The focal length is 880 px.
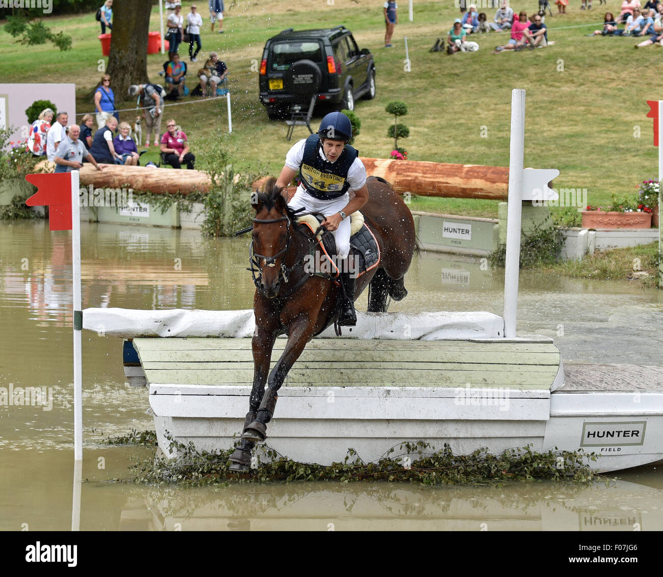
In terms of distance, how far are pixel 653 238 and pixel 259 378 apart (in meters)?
9.10

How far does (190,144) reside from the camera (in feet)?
69.1

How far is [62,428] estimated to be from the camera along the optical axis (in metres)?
6.05

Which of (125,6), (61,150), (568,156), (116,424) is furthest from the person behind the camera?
(125,6)

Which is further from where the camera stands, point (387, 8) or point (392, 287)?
point (387, 8)

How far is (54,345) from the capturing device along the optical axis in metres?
8.00

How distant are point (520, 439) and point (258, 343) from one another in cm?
170

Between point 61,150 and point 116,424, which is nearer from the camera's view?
point 116,424

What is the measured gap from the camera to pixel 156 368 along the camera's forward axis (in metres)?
5.18

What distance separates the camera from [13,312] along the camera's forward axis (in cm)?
919

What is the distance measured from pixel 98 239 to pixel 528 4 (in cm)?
2466

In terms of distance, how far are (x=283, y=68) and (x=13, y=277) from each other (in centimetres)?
1107

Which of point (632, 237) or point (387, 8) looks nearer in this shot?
point (632, 237)

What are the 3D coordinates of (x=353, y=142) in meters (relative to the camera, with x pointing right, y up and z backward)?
(0.46, 3.11, -18.72)

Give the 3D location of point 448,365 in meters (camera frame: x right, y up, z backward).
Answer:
(0.71, -0.47, -5.33)

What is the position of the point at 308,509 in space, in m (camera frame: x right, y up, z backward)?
(-0.12, -1.19, -4.74)

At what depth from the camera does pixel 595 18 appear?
101 ft

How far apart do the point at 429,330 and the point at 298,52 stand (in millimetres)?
16019

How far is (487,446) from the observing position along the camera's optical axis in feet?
17.4

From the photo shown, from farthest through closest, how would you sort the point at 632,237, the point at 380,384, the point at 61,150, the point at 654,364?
1. the point at 61,150
2. the point at 632,237
3. the point at 654,364
4. the point at 380,384

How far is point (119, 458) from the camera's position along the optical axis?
5531 mm

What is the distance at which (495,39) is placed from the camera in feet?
94.5

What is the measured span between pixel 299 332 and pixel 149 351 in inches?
40.5
